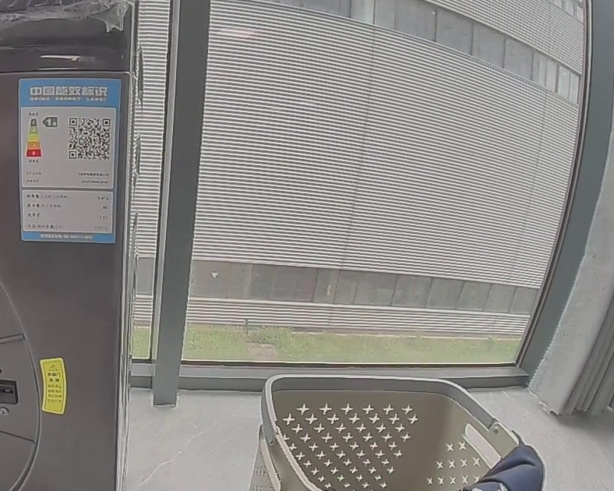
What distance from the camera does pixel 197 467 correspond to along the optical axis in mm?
802

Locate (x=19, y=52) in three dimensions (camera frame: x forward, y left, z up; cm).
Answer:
(20.1, 16.3, 13.1)

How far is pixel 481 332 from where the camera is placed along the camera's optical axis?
5.256 feet

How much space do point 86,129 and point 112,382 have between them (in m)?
0.191

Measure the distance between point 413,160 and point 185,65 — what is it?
720 mm

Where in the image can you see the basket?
(368, 448)

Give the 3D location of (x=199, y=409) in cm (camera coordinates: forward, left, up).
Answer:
(101.7, 26.9, -44.2)

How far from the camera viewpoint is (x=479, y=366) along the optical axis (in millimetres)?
1625

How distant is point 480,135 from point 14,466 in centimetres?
146.7

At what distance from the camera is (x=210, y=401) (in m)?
1.062

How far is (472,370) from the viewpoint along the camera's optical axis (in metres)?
1.585

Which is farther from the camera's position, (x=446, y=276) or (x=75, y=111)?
(x=446, y=276)

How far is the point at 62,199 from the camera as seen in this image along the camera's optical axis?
23.2 centimetres

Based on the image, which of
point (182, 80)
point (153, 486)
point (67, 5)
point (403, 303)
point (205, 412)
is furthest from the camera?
point (403, 303)

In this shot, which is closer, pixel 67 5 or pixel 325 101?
pixel 67 5

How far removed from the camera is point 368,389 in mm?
672

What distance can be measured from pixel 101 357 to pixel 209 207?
0.824 metres

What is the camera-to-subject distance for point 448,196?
1354 millimetres
